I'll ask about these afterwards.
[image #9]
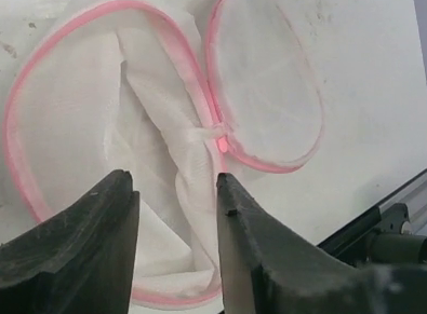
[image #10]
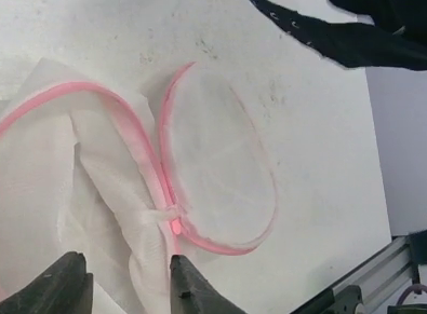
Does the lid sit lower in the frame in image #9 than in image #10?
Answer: no
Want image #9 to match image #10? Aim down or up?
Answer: up
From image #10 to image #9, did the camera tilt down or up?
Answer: down
